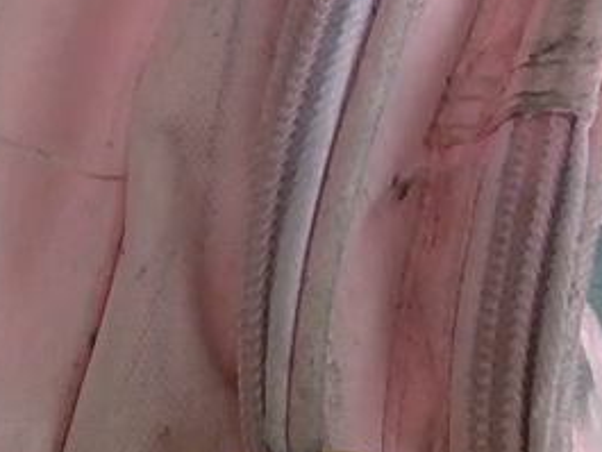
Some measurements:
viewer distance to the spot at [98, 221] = 128 mm
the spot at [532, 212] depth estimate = 100 mm
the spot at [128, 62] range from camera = 129 mm
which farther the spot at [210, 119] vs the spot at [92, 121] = the spot at [92, 121]
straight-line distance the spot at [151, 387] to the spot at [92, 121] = 41 mm
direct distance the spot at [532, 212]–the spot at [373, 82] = 24 mm
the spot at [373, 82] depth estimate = 93 mm
